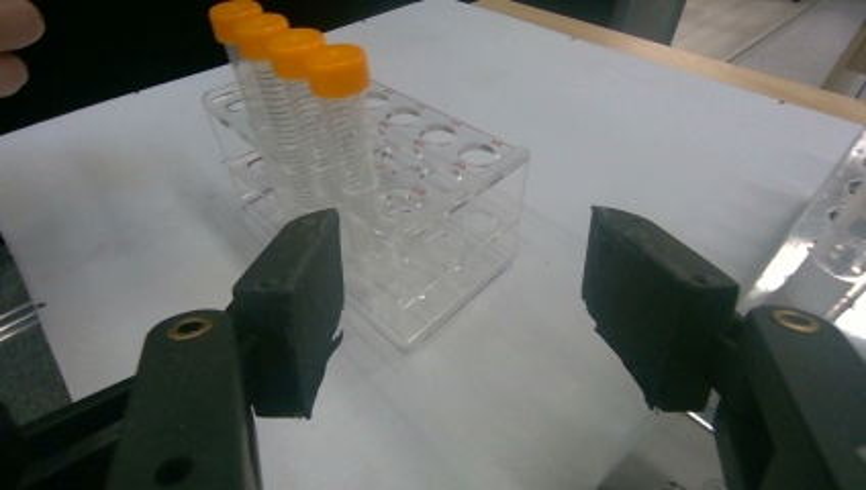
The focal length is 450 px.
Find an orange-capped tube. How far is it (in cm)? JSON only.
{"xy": [338, 72], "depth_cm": 14.1}
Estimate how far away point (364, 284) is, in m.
0.222
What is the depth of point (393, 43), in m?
0.458
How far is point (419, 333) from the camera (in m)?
0.206
